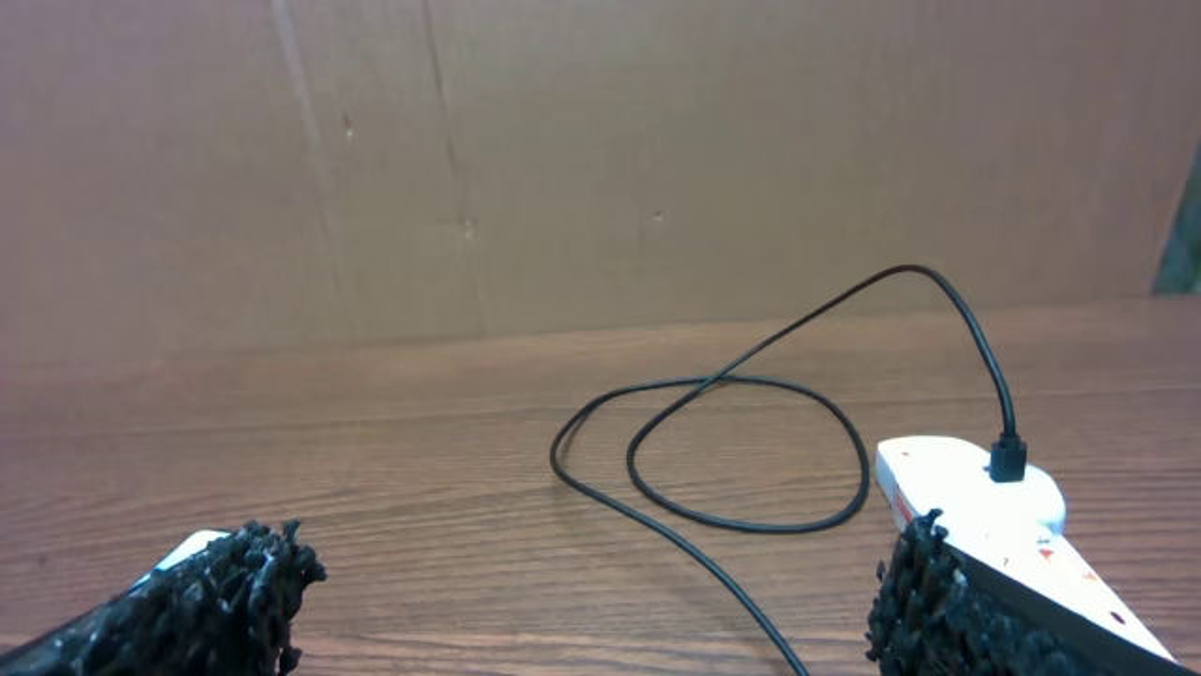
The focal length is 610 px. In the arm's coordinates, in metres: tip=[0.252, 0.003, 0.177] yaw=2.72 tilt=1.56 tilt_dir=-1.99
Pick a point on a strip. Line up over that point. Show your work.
Strip: pixel (986, 507)
Where the gripper would land: below the picture
Offset right in the picture ≈ 0.165 m
Offset up in the picture ≈ 0.145 m
Picture right, in the arm's axes = (cos(yaw), sin(yaw)) = (cos(2.72), sin(2.72)) = (-0.912, 0.409)
Picture up, in the arm's axes = (-sin(yaw), cos(yaw)) = (-0.409, -0.912)
Move = offset right × picture right + offset up × picture up = 0.165 × (-0.912, 0.409) + 0.145 × (-0.409, -0.912) = (-0.210, -0.065) m
New position = tip + move = (0.252, 0.003) + (-0.210, -0.065) = (0.042, -0.062) m
Distance to move = √((-0.210)² + (-0.065)²) = 0.220 m
Lined up before moving (within 0.02 m)? 0.220 ≥ 0.02, so no
